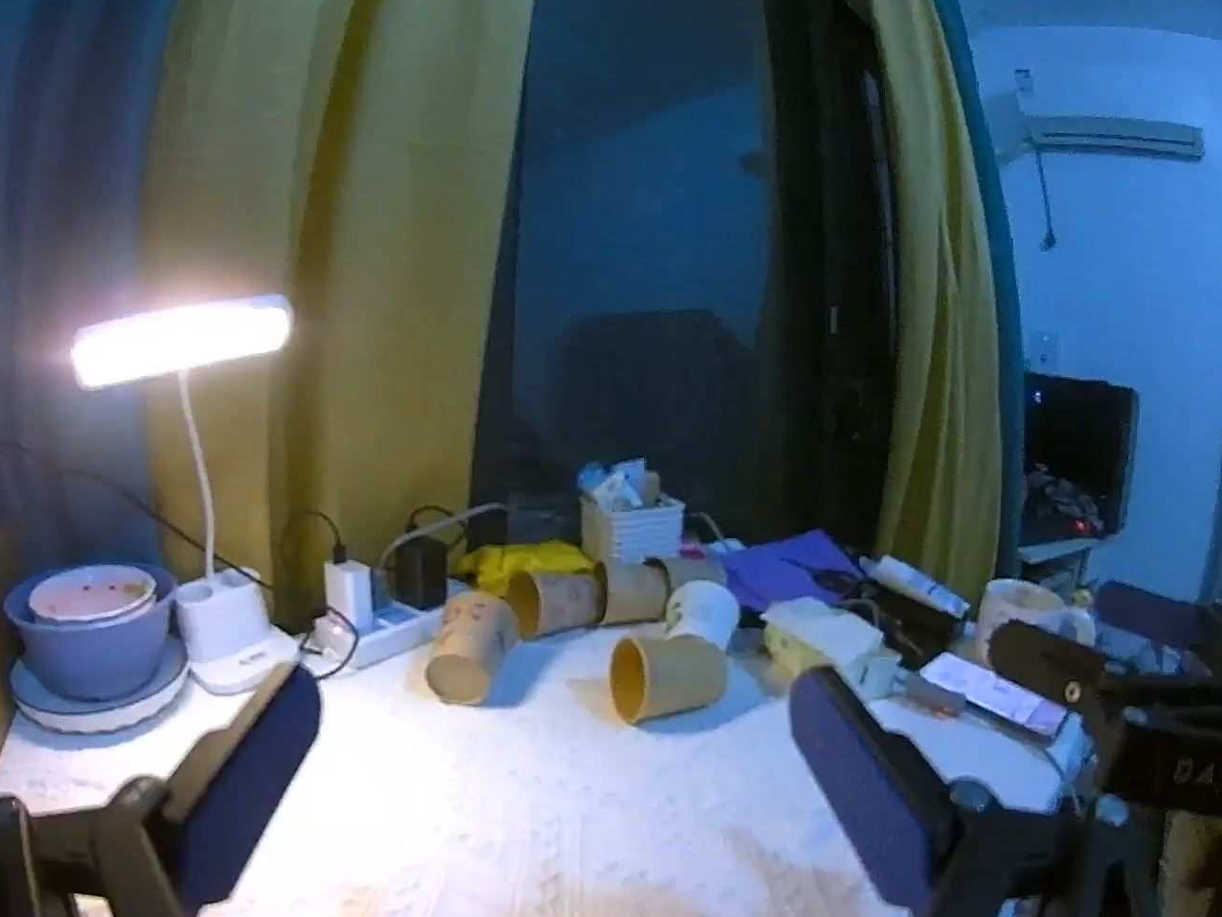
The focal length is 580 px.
Operator: Is the brown cup seen at 479,626 less wide than 9 centimetres? Yes or no?
Robot: yes
Operator: To get to the purple cloth seen at 768,575, which way along the depth axis does the white cup seen at 1009,601 move, closer to the camera or farther from it?
Robot: farther
Operator: The white basket seen at 631,536 is the goal; which way does the white cup seen at 1009,601 move relative to the camera: farther or closer?
Robot: farther
Operator: Pretend the robot grabs the purple cloth seen at 768,575 and brings it to the brown cup seen at 479,626. Does the gripper carry it left or right in the frame?
Robot: left
Operator: answer left or right: which way must the white cup seen at 1009,601 move to be horizontally centred in the image?
Robot: left
Operator: For a robot that picked up the white basket seen at 631,536, which way would it carry it to reach the white cup seen at 1009,601, left or right in the frame?
Robot: right
